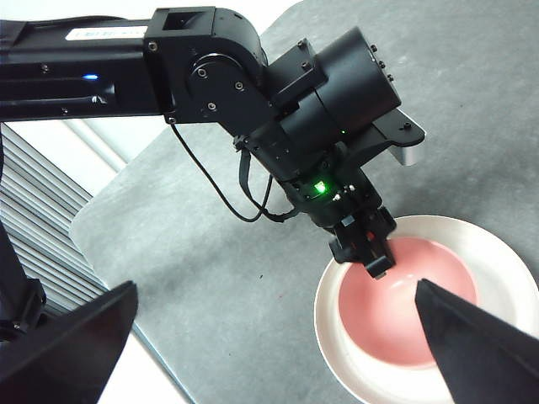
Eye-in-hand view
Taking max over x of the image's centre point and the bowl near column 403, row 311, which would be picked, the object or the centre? the object
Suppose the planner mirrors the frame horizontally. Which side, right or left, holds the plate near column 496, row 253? left
